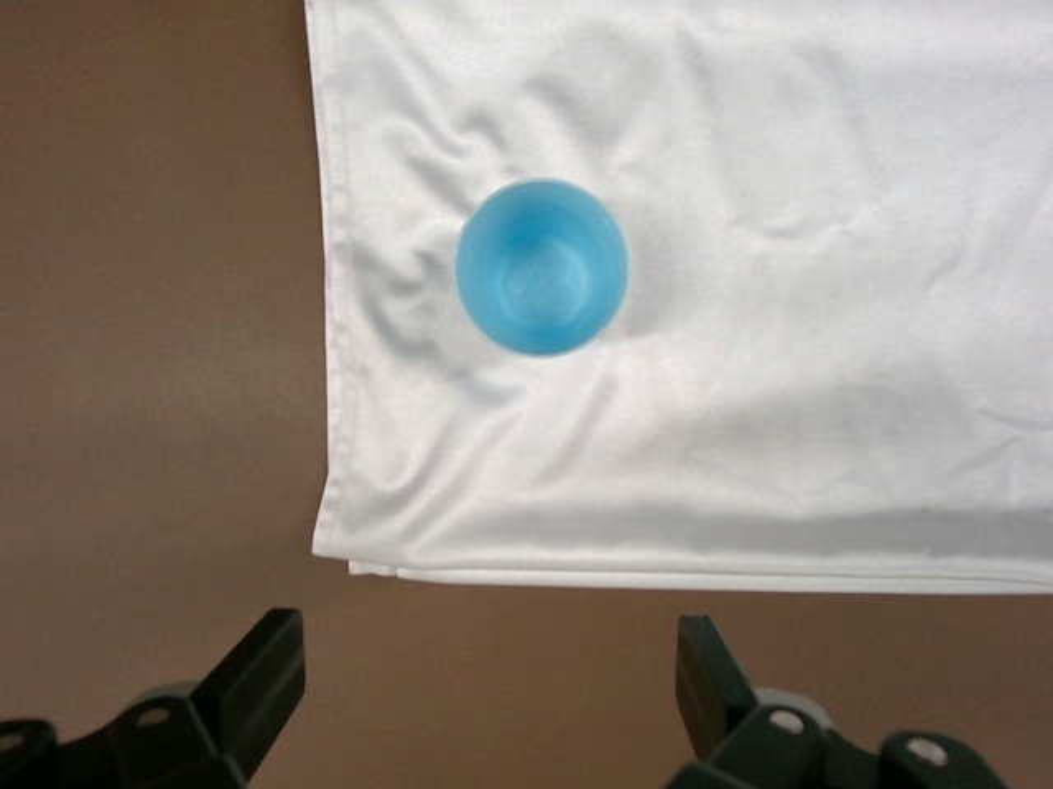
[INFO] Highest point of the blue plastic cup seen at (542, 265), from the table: 7.7 cm
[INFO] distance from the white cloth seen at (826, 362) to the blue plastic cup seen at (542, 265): 16.9 cm
